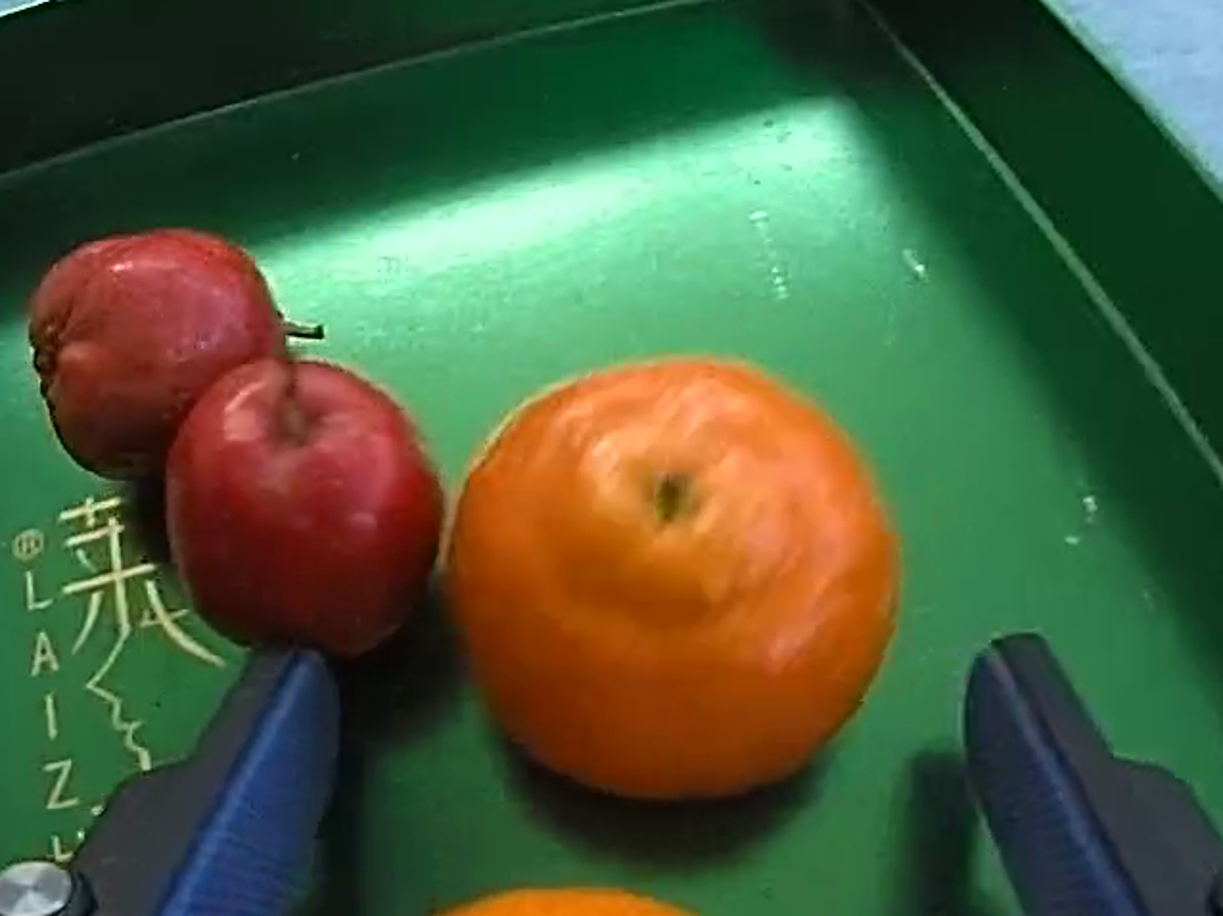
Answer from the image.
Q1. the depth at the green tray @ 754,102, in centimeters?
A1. 19.4 cm, roughly.

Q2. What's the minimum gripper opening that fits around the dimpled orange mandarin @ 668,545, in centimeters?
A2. 4.4 cm

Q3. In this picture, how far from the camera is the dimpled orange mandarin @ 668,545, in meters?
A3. That's 0.104 m.

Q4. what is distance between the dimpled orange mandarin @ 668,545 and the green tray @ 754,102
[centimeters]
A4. 10.9 cm

